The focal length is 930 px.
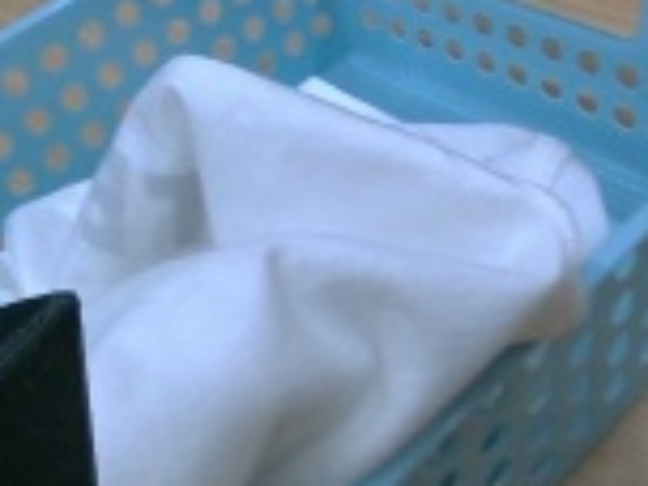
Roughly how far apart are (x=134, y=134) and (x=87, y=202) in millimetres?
27

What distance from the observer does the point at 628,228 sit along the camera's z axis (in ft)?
0.60

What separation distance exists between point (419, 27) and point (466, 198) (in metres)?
0.20

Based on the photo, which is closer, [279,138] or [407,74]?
[279,138]

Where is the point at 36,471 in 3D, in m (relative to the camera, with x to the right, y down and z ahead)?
(-0.026, 0.021, 0.084)

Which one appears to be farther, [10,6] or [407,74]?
[10,6]

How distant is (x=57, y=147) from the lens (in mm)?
322

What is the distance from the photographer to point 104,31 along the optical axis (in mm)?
317

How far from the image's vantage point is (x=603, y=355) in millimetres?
210

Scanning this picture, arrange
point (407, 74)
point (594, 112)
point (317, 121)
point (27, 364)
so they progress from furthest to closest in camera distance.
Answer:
point (407, 74)
point (594, 112)
point (317, 121)
point (27, 364)

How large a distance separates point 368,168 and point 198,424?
0.193 feet

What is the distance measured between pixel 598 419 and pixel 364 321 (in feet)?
0.36

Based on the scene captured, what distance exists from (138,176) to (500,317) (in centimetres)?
8.6

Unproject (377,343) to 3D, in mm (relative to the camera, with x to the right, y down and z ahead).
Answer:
(9, 16, 149)

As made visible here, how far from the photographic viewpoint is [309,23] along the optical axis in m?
0.37

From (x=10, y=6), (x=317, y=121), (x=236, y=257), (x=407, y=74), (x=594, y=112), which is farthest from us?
(x=10, y=6)

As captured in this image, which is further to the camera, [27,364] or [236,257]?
[236,257]

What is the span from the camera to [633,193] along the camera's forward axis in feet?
0.99

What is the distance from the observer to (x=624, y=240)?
0.18 metres

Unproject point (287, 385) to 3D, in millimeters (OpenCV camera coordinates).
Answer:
(-5, 22, 139)

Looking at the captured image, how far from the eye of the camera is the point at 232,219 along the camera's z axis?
179 millimetres

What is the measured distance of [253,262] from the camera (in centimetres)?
14.4

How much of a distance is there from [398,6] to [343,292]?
232 mm
